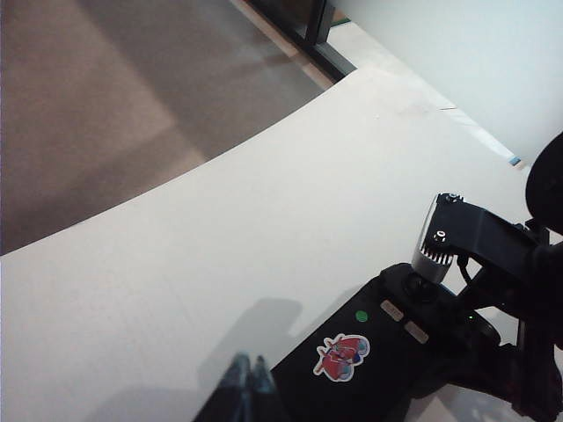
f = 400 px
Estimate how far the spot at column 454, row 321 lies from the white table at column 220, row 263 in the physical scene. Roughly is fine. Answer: 21 cm.
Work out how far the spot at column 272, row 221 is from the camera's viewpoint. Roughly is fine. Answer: 40 cm.
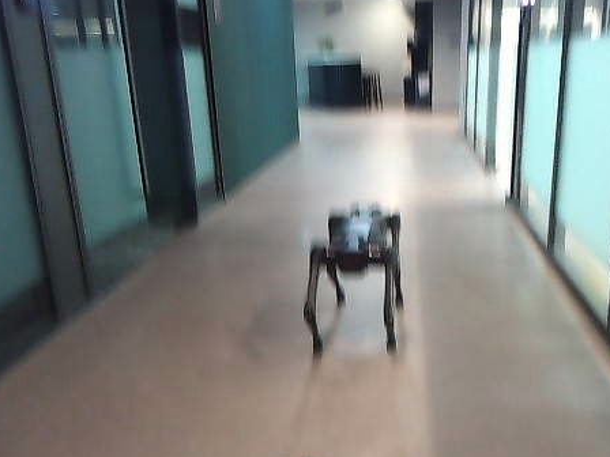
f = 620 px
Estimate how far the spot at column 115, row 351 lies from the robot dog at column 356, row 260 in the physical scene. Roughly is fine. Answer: 96 cm.
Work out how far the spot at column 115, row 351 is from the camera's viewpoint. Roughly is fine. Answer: 232 cm.
